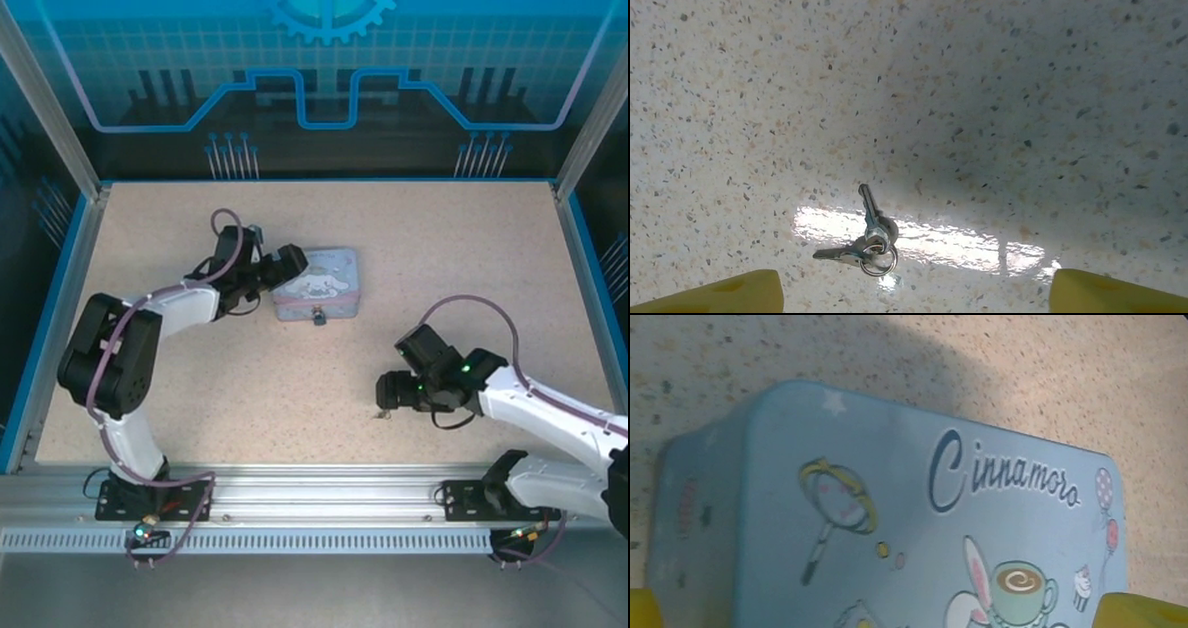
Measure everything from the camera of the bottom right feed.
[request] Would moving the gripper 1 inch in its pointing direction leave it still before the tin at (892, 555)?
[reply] No
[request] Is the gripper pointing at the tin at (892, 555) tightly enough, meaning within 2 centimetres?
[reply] Yes
